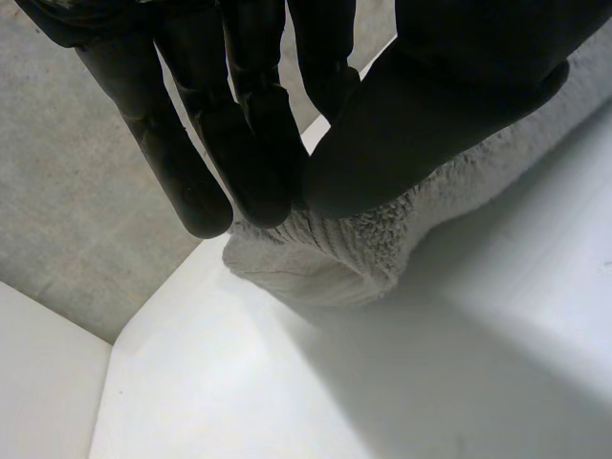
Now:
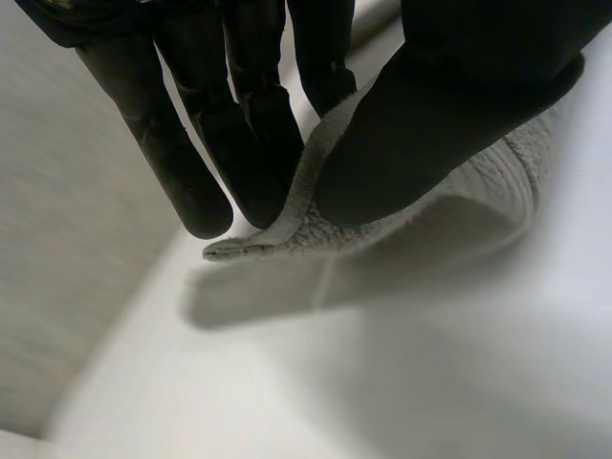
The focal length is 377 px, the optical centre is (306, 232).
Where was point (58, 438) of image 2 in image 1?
[119, 346]
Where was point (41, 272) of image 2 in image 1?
[123, 202]
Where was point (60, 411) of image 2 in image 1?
[124, 323]
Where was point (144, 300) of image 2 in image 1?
[206, 245]
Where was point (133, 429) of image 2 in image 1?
[171, 363]
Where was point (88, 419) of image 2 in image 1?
[142, 339]
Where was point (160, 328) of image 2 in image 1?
[211, 277]
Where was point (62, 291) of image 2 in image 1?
[138, 222]
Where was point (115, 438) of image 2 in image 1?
[157, 365]
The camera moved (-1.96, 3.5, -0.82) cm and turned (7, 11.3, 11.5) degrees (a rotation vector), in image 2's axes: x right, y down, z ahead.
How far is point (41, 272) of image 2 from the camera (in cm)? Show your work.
Match in image 1: (123, 202)
Lens distortion: small
Corrected for the turn = (123, 202) rotated by (-7, -11.3, -11.5) degrees = (21, 297)
Disparity in y = 297 - 272 = 25 px
Pixels from centre = 297 - 232 = 65 px
Depth = (focal length * move down - pixels from centre * move ahead) / disparity = (377 * 3.5 - 65 * (-0.82)) / 25 = (1319.5 - (-53.3)) / 25 = 1372.8 / 25 = 54.9 cm
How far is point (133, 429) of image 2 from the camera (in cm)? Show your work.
Match in image 1: (171, 363)
Lens distortion: small
Corrected for the turn = (171, 363) rotated by (-7, -11.3, -11.5) degrees = (108, 469)
Disparity in y = 469 - 429 = 40 px
Pixels from centre = 469 - 232 = 237 px
Depth = (focal length * move down - pixels from centre * move ahead) / disparity = (377 * 3.5 - 237 * (-0.82)) / 40 = (1319.5 - (-194.34)) / 40 = 1513.84 / 40 = 37.8 cm
